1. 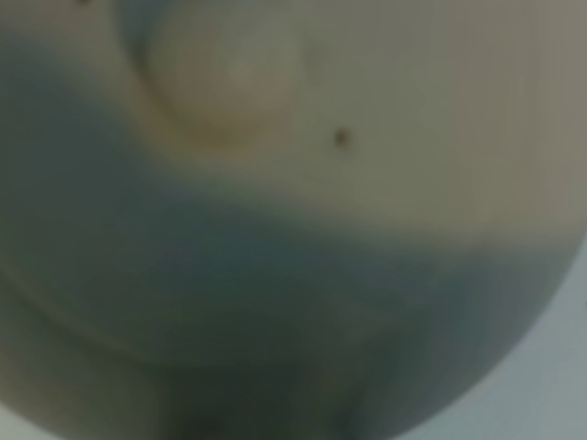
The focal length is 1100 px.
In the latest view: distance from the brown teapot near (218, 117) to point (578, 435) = 12.7 inches
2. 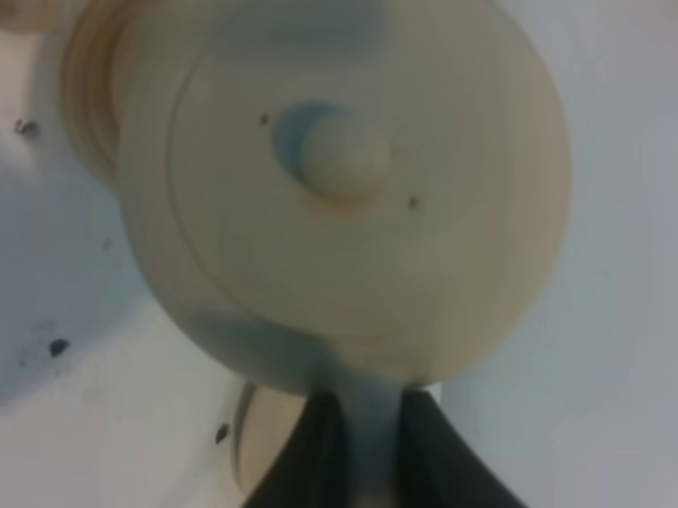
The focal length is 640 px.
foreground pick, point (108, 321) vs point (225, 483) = point (108, 321)
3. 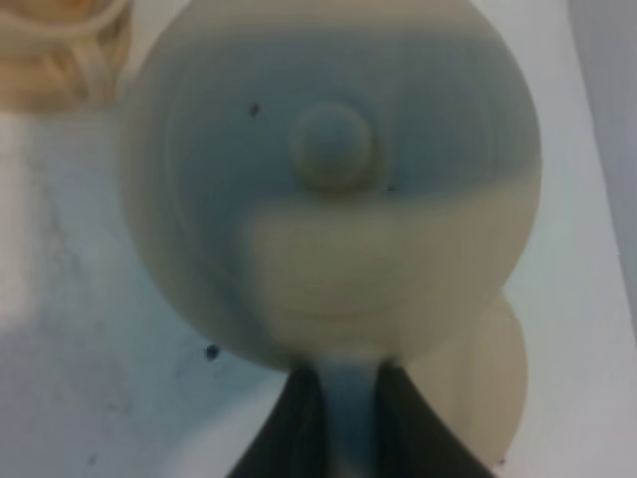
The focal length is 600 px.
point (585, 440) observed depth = 17.9 inches
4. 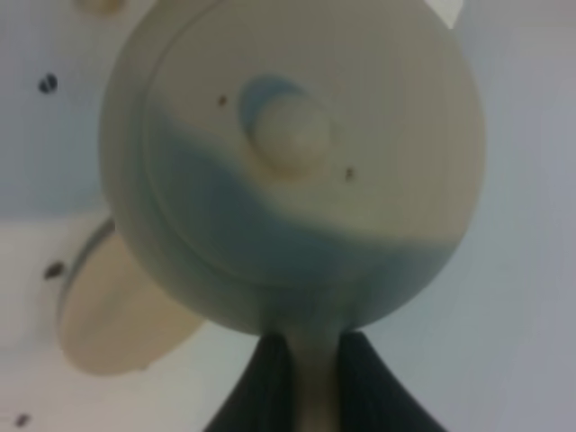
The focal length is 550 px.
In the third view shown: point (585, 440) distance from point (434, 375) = 8.1 inches
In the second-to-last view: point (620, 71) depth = 17.5 inches
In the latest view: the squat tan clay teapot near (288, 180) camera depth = 5.9 inches
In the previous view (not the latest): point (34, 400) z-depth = 8.0 inches
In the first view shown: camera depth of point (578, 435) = 17.1 inches
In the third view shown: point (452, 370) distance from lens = 13.1 inches
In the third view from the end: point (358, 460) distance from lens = 4.2 inches
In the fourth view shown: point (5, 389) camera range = 9.8 inches
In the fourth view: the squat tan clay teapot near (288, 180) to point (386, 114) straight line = 1.3 inches
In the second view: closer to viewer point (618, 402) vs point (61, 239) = point (61, 239)
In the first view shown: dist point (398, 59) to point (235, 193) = 1.1 inches
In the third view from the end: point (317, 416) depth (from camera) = 4.1 inches
